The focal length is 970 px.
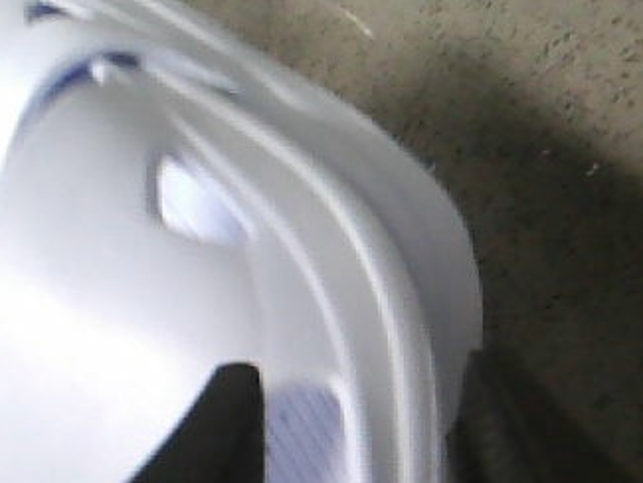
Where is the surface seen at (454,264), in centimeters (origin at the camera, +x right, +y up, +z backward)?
(2.5, -0.4, -18.5)

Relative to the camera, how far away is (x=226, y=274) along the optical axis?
7.36 inches

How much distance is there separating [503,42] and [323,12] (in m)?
0.17

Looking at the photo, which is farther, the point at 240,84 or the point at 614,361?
the point at 614,361

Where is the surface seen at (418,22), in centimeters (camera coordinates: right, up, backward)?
(4.1, 9.3, -40.5)

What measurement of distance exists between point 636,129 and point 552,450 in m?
0.20

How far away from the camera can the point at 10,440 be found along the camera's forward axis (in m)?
0.22

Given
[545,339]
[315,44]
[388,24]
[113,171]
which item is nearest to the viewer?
[113,171]

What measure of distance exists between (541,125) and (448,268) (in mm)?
141

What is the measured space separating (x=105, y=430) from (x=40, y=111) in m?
0.09

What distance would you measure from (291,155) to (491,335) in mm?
129

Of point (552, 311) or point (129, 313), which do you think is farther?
point (552, 311)

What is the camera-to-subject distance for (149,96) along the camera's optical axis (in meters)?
0.22

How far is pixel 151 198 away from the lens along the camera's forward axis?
0.21 metres

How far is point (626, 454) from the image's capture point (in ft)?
0.77

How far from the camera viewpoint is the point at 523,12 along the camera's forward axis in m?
0.34

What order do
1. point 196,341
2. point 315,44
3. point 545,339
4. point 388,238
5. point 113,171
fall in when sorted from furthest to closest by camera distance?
1. point 315,44
2. point 545,339
3. point 113,171
4. point 196,341
5. point 388,238

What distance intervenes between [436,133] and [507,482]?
0.28 meters

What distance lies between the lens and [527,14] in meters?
0.34

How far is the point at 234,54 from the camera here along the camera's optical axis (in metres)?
0.23

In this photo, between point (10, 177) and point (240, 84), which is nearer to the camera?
point (240, 84)

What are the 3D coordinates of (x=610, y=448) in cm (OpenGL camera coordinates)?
(7.1, -5.0, -23.9)

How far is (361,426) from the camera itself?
5.96 inches
